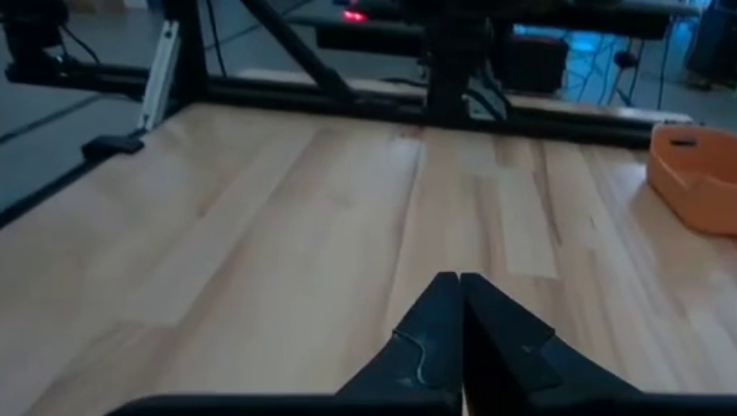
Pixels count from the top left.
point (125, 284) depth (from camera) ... 36.7 cm.
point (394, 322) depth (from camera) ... 33.8 cm.
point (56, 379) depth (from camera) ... 29.5 cm.
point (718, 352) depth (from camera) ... 31.6 cm.
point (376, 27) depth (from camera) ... 90.5 cm.
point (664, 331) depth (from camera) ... 33.3 cm.
